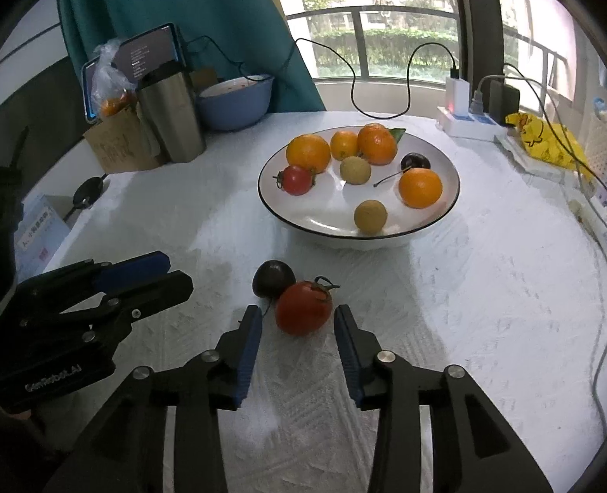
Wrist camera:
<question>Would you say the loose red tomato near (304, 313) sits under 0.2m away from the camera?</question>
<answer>Yes.</answer>
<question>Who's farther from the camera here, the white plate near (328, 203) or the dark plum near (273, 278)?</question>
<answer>The white plate.</answer>
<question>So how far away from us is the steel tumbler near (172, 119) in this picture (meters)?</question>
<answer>0.278m.</answer>
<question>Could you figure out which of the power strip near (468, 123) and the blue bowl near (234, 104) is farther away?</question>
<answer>The blue bowl.</answer>
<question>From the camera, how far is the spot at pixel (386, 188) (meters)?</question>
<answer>0.203m.</answer>
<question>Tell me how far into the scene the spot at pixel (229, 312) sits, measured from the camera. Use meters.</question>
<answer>0.156m.</answer>
